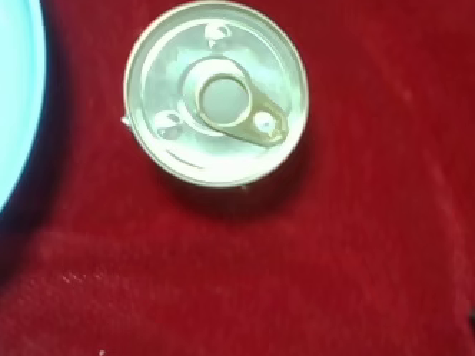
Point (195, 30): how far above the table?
36 millimeters
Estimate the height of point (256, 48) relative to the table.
37 millimeters
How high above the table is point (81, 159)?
0 millimeters
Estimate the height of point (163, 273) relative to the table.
0 millimeters
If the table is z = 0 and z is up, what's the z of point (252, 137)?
36 millimeters
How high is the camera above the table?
342 millimeters
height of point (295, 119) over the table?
37 millimeters
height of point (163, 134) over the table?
36 millimeters
